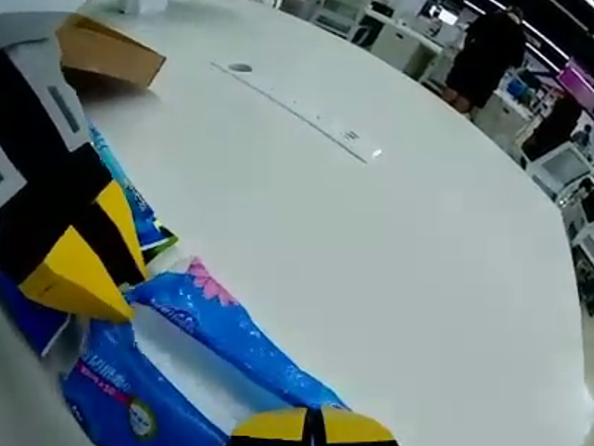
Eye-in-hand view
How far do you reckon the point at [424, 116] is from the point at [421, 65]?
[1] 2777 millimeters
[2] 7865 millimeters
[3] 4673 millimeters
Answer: [1] 2777 millimeters
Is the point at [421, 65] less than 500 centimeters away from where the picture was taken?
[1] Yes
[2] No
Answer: [1] Yes
